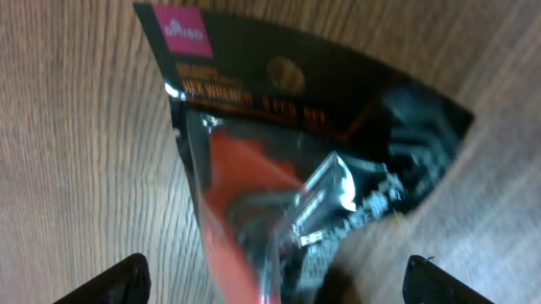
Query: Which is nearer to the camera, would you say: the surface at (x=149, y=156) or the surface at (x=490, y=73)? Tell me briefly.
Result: Should be the surface at (x=490, y=73).
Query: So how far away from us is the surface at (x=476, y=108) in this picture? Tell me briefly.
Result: 3.3 inches, roughly.
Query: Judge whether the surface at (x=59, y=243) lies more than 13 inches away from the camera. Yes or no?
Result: no
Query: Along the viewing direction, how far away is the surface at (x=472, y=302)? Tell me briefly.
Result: Around 2.6 inches.
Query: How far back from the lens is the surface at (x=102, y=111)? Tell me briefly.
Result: It's roughly 4.8 inches from the lens.
